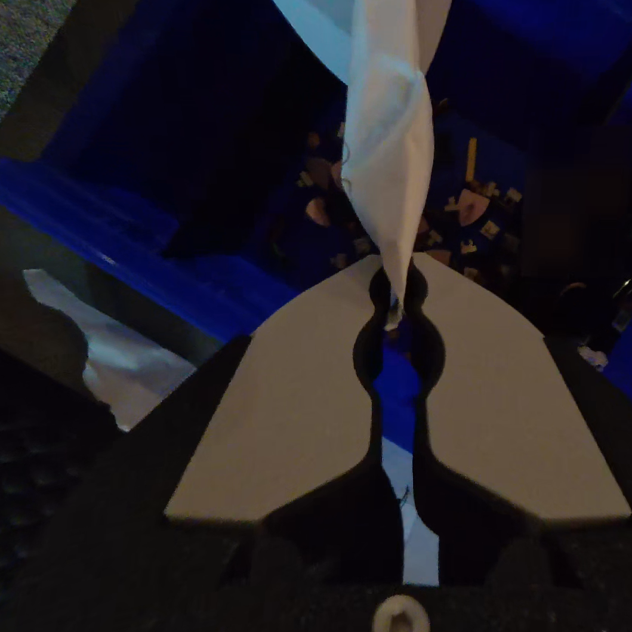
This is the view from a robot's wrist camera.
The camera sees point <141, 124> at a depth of 244 mm.
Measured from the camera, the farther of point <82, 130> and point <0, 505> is point <0, 505>.
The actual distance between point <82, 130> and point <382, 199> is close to 183 mm.
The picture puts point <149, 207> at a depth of 259 mm.
